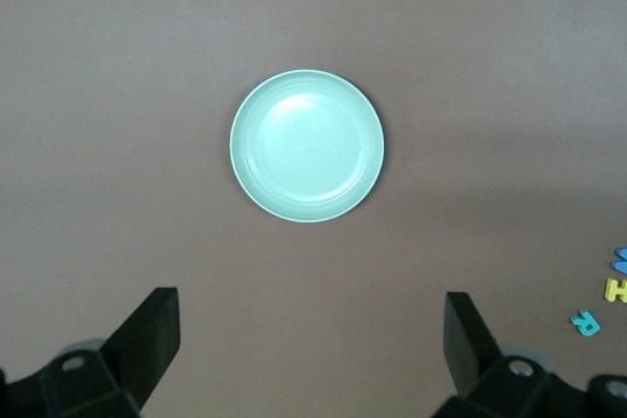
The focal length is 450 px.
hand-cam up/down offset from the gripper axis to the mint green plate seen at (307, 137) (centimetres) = up: 3.1
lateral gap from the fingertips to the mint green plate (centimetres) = left: 3.5
